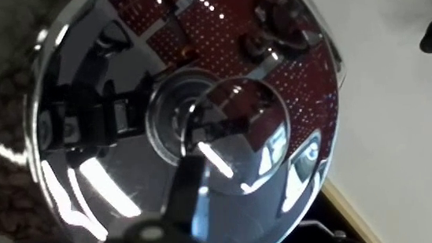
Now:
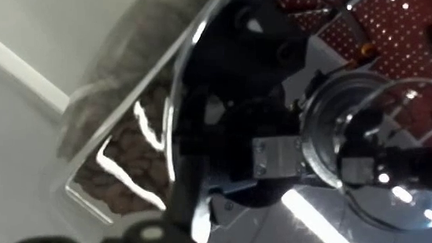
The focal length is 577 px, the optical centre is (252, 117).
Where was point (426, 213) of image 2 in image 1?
[246, 181]
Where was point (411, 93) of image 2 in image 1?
[237, 89]
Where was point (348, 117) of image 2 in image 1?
[191, 107]
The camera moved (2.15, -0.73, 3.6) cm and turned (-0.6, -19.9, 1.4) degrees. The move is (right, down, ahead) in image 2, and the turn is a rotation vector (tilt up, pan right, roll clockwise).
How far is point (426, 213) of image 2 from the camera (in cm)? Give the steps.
In image 1: (246, 181)
Lens distortion: small
With the camera's turn undone = (246, 181) rotated by (0.6, 19.9, -1.4) degrees = (456, 176)
Parallax in y = 176 - 213 = -37 px
Pixels from centre = 176 - 117 = 59 px
Depth = (focal length * move down - pixels from centre * move ahead) / parallax = (577 * (-0.73) - 59 * 3.6) / (-37) = (-421.21 - 212.4) / (-37) = -633.61 / (-37) = 17.1 cm
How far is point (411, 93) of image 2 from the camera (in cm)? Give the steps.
In image 1: (237, 89)
Lens distortion: small
With the camera's turn undone = (237, 89) rotated by (0.6, 19.9, -1.4) degrees = (443, 79)
Parallax in x = 443 - 411 = 32 px
Pixels from centre = 443 - 252 = 191 px
Depth = (focal length * move right - pixels from centre * move ahead) / parallax = (577 * 2.15 - 191 * 3.6) / 32 = (1240.55 - 687.6) / 32 = 552.95 / 32 = 17.3 cm
